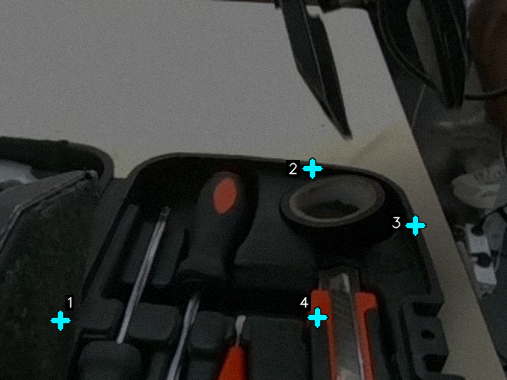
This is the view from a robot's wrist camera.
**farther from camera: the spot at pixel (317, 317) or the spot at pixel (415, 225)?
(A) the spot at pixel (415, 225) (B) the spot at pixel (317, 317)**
A

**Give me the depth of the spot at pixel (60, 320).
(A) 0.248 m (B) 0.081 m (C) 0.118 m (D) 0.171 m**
B

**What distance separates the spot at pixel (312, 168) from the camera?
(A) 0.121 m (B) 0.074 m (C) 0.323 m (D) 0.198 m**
C

